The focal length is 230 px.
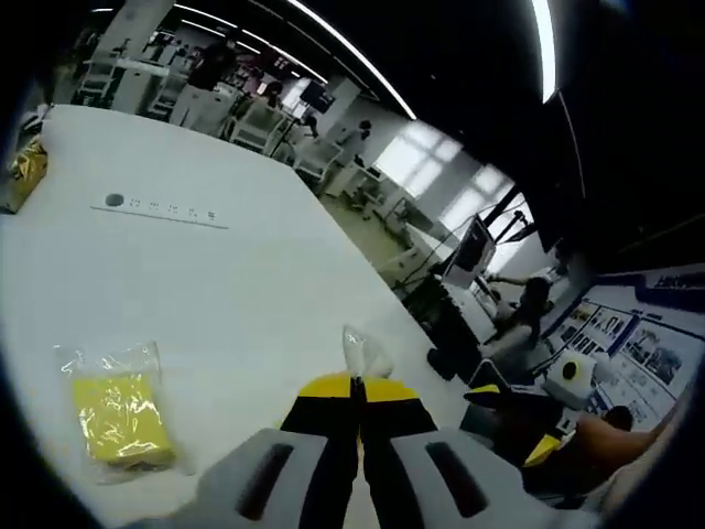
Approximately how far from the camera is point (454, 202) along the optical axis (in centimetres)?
456.6

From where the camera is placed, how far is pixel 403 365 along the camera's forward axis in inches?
17.42

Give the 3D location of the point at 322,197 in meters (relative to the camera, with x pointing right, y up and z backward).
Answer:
(-0.608, 1.178, -3.931)

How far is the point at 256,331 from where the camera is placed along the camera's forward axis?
29.0 centimetres

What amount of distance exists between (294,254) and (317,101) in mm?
3488

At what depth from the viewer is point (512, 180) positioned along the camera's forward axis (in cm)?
390.9

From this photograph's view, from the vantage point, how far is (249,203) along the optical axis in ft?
1.75

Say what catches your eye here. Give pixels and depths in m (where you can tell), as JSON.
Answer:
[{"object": "yellowish packet", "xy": [24, 165]}, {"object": "table", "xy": [220, 297], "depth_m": 0.288}]

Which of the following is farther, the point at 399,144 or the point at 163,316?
the point at 399,144

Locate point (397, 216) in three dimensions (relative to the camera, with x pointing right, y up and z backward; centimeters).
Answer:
(88.1, 107.2, -500.7)

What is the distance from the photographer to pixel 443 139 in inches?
184.06

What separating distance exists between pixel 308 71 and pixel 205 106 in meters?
4.82

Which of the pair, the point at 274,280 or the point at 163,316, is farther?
the point at 274,280

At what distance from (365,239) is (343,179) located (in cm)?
121.9

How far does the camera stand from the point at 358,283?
0.59 metres

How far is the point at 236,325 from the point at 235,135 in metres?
2.61

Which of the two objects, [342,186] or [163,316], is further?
[342,186]

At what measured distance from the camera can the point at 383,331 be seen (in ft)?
1.63
